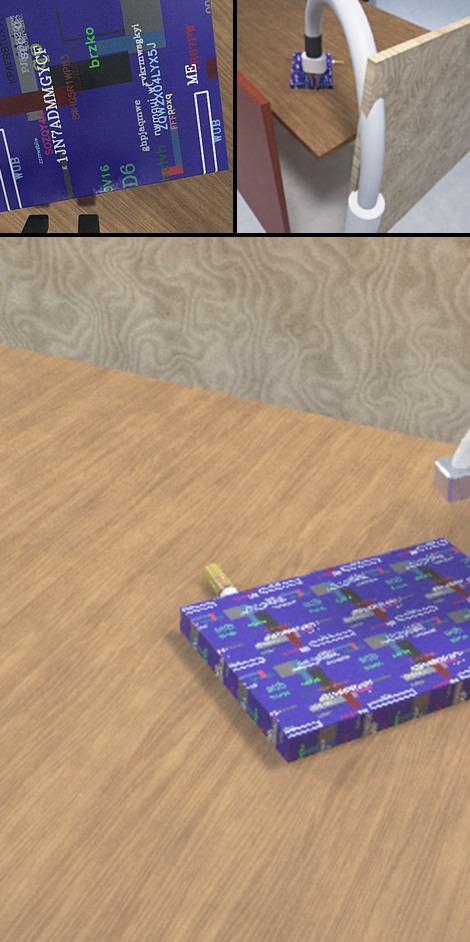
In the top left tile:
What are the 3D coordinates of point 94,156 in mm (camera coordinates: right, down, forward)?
(-8, 15, 76)

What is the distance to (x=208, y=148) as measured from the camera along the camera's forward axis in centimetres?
8.3

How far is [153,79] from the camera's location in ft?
0.251

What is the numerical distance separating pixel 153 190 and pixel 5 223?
7.5 centimetres

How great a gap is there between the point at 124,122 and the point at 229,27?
0.070m

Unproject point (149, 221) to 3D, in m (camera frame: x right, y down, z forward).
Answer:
(0.016, 0.052, 0.107)

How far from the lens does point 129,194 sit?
10.4cm

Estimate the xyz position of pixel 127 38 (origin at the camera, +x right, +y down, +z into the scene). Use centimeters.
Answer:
(0.3, -2.7, 7.3)

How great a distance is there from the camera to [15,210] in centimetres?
9.5

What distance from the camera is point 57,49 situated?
0.070m

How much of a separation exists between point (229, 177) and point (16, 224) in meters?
0.108

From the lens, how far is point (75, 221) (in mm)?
101

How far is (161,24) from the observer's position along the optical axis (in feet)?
0.246

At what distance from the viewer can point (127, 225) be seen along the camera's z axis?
0.106 meters

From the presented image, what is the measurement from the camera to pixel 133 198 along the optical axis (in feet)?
0.343
